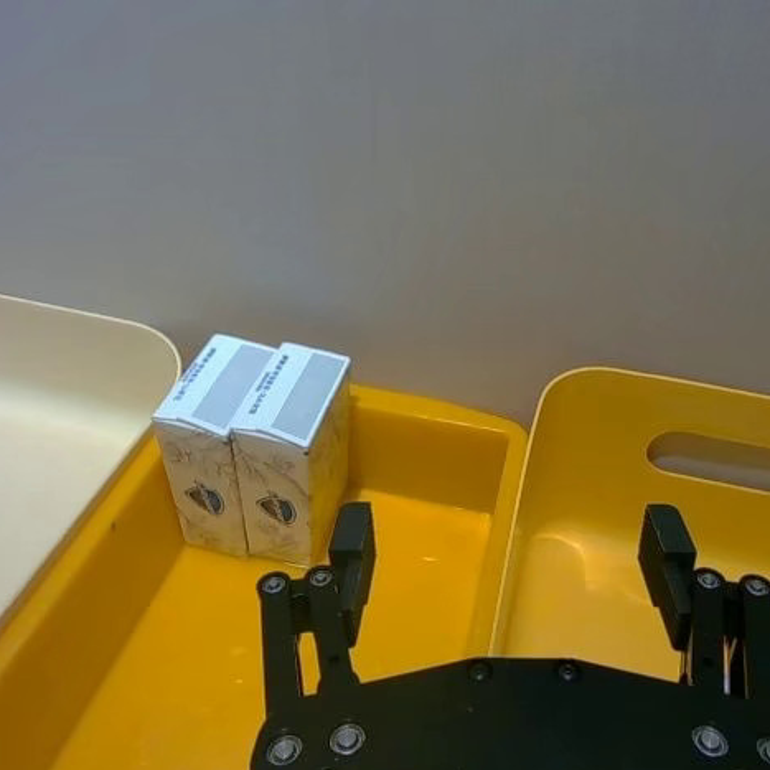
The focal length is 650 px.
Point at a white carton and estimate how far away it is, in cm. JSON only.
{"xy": [193, 419], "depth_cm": 27.6}
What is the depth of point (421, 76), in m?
0.240
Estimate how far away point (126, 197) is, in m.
0.305
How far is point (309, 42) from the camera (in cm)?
24.0
